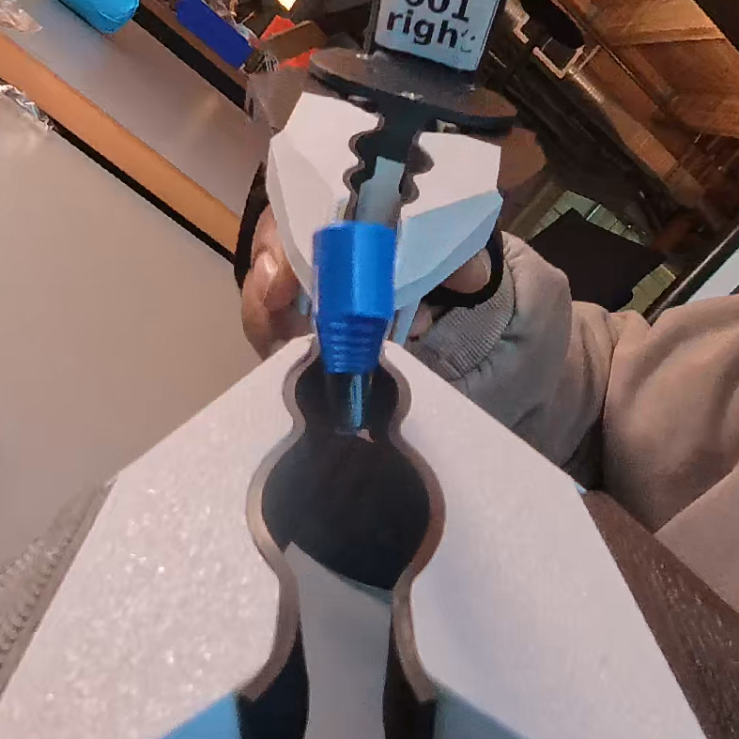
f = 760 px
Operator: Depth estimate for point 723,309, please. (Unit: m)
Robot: 0.408
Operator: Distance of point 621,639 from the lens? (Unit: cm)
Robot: 7.5
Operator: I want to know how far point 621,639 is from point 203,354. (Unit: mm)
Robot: 425
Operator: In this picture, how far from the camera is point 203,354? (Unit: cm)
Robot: 47.8
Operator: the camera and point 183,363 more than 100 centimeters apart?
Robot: no
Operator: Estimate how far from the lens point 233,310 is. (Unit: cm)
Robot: 59.9
